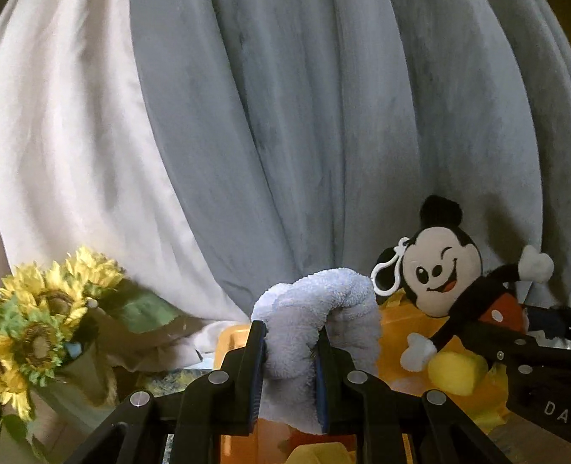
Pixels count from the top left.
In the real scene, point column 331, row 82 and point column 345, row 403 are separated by 33.0 centimetres, point to point.
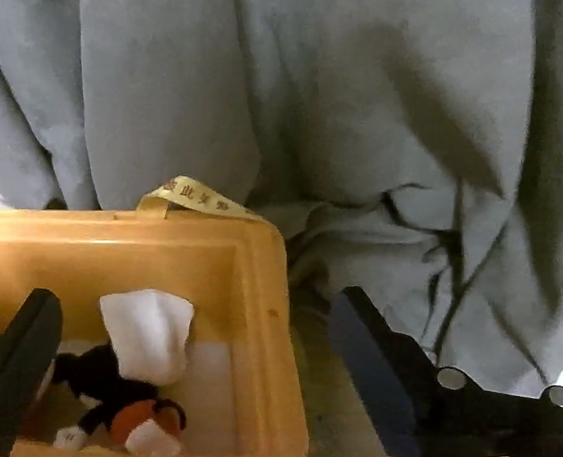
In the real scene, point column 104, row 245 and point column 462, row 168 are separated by 27.0 centimetres, point to point.
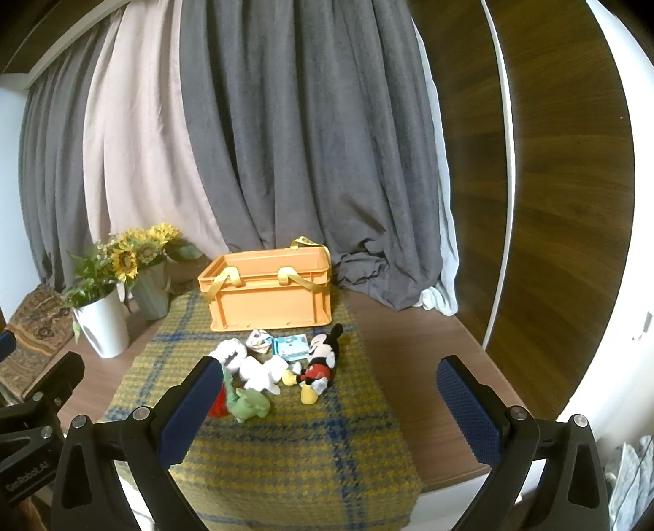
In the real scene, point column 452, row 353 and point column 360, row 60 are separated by 71.8 centimetres, point to point.
